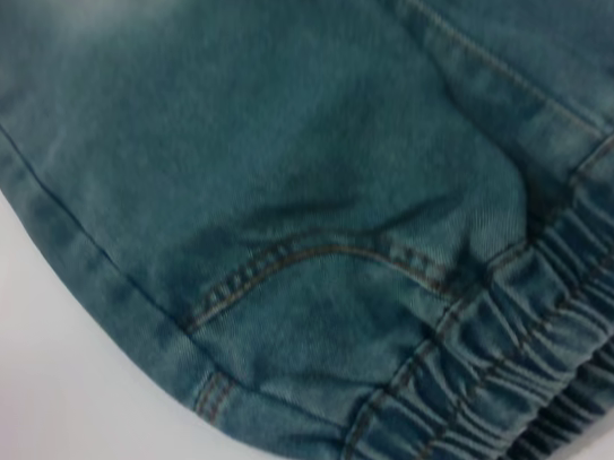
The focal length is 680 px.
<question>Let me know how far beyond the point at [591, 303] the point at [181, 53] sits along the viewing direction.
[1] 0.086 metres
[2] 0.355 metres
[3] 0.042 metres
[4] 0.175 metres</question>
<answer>1</answer>
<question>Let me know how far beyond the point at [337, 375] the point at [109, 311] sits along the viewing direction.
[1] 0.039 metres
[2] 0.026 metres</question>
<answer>1</answer>
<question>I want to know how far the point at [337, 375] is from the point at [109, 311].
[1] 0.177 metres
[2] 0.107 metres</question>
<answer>2</answer>
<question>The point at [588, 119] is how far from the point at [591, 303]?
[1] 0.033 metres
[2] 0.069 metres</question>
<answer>2</answer>
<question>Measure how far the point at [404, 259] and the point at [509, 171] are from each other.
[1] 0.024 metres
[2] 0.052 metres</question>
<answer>2</answer>
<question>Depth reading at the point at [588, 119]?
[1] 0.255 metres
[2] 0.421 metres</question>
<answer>1</answer>
